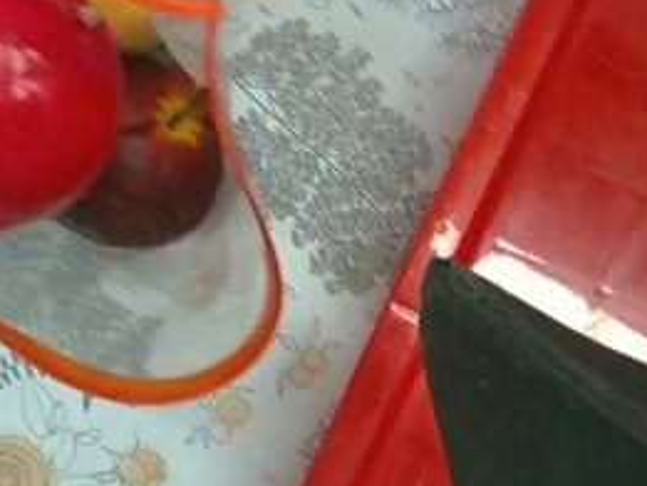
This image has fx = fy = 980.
The distance from the camera to the dark red ball at (162, 184) is 12 in.
The camera is separated from the spot at (415, 251) by 12 in.
The distance from the dark red ball at (162, 184) to the spot at (345, 269) is 4 in.
From the camera's viewpoint, the farther of the spot at (234, 13) and the spot at (127, 38) is the spot at (234, 13).
